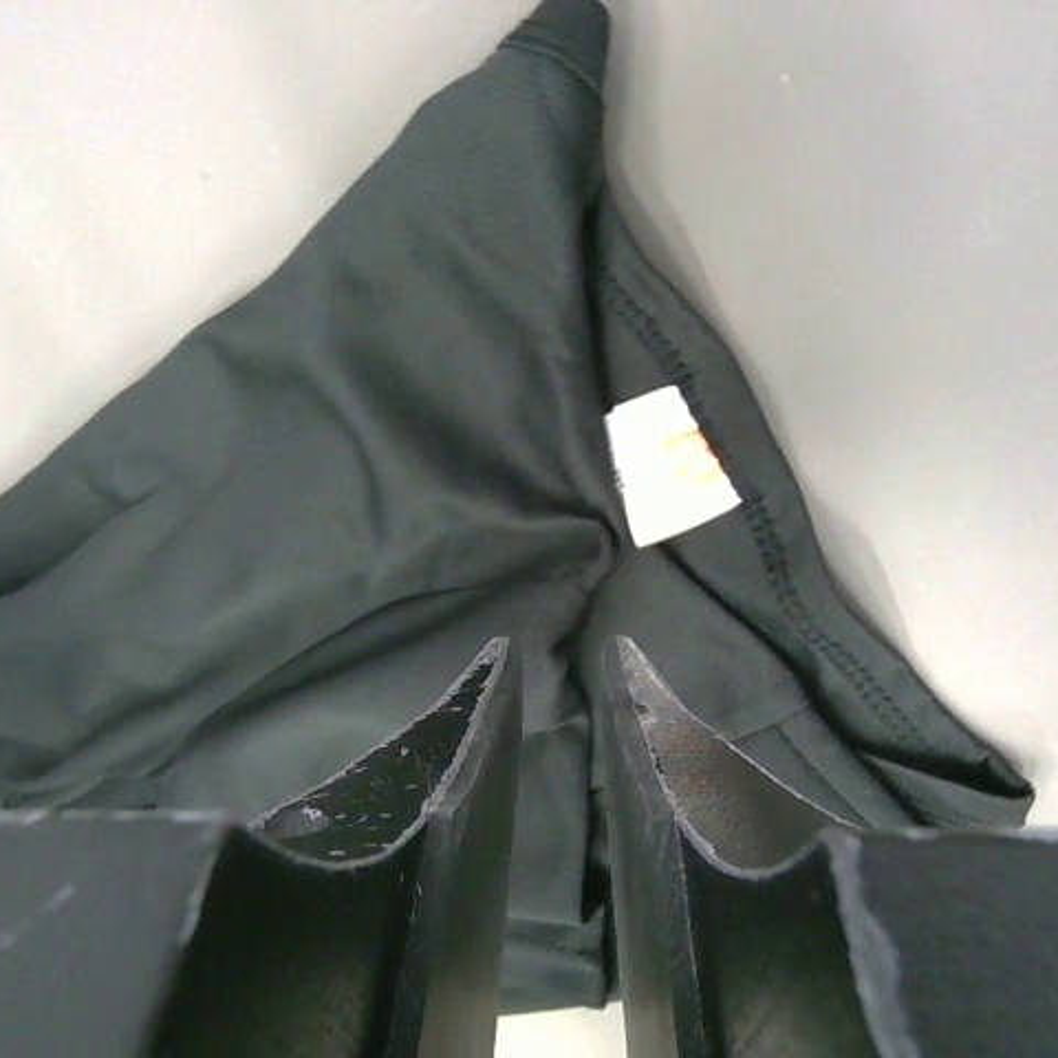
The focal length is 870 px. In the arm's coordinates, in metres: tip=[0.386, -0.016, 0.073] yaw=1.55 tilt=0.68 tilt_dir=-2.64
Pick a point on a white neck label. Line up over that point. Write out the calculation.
White neck label: at (664, 463)
Spot straight below the gripper: (653, 558)
Offset right in the picture ≈ 0.002 m
Offset up in the picture ≈ 0.022 m
Picture right, in the arm's axes = (cos(yaw), sin(yaw)) = (cos(1.55), sin(1.55)) = (0.021, 1.000)
Picture up, in the arm's axes = (-sin(yaw), cos(yaw)) = (-1.000, 0.021)
Move = offset right × picture right + offset up × picture up = 0.002 × (0.021, 1.000) + 0.022 × (-1.000, 0.021) = (-0.022, 0.002) m
Goal = tip + move = (0.386, -0.016) + (-0.022, 0.002) = (0.364, -0.014) m
Distance to move = √((-0.022)² + 0.002²) = 0.022 m
Lined up already (within 0.02 m)? 0.022 ≥ 0.02, so no
